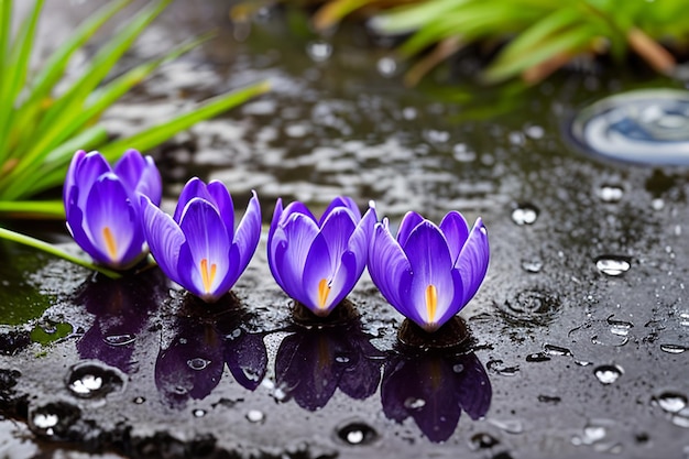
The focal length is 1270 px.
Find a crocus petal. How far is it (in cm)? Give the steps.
Pixel: (429, 275)
Edges: (427, 220), (432, 329)
Apparent size = √((432 - 427)² + (329 - 220)²) = 109 px
True size ≈ 3.6 cm
Distance = focal length × true size / apparent size = 1270 × 3.6 / 109 = 41.9 cm
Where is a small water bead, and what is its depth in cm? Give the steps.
Pixel: (94, 380)
Edges: (66, 380), (126, 378)
Apparent size = √((126 - 66)² + (380 - 378)²) = 60 px
True size ≈ 2.0 cm
Distance = focal length × true size / apparent size = 1270 × 2.0 / 60 = 42.3 cm
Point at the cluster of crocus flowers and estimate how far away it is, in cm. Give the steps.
Pixel: (292, 242)
Edges: (67, 206), (483, 275)
Apparent size = √((483 - 67)² + (275 - 206)²) = 422 px
True size ≈ 14.5 cm
Distance = focal length × true size / apparent size = 1270 × 14.5 / 422 = 43.6 cm
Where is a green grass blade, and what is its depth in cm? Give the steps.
Pixel: (182, 121)
Edges: (105, 154), (268, 84)
Apparent size = √((268 - 105)² + (154 - 84)²) = 177 px
True size ≈ 7.3 cm
Distance = focal length × true size / apparent size = 1270 × 7.3 / 177 = 52.4 cm
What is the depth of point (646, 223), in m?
0.52
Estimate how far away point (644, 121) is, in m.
0.61
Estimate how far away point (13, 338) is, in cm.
44.4
